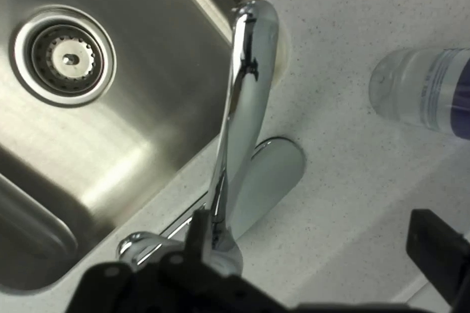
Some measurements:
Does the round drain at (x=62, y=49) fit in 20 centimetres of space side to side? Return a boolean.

True

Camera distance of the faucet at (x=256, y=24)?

~20.0 centimetres

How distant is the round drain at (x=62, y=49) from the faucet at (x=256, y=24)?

~35.7 centimetres

